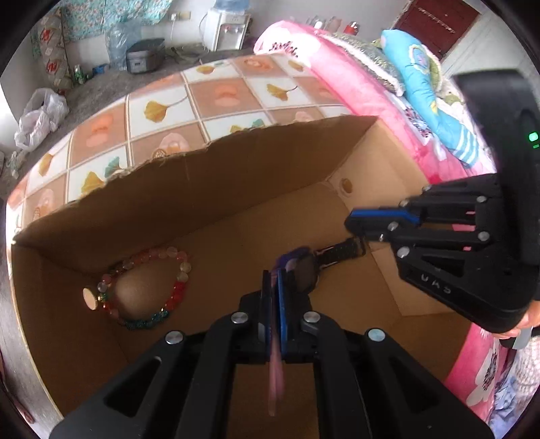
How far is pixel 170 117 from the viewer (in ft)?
0.745

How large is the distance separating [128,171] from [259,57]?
41.2 cm

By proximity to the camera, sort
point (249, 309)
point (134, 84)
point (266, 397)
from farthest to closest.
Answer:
point (134, 84) > point (266, 397) > point (249, 309)

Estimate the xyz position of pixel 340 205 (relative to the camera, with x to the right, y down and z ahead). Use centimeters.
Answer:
(8.7, -2.7, 24.5)

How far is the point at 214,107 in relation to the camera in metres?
0.251

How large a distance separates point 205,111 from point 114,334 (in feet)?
0.933

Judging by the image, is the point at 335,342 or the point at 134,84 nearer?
the point at 335,342

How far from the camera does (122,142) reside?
197 mm

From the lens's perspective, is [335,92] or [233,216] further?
[335,92]

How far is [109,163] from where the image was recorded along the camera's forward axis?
184 millimetres

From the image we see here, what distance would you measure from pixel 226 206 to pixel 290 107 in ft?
0.718

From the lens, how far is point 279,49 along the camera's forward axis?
1.360 feet

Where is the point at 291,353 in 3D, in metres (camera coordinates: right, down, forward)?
(0.008, 0.046, 0.066)

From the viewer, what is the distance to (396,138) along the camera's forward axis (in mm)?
151

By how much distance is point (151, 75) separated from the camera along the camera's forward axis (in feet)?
2.833

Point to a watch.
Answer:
(305, 272)

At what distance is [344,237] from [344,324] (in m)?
0.098

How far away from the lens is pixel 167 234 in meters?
0.162
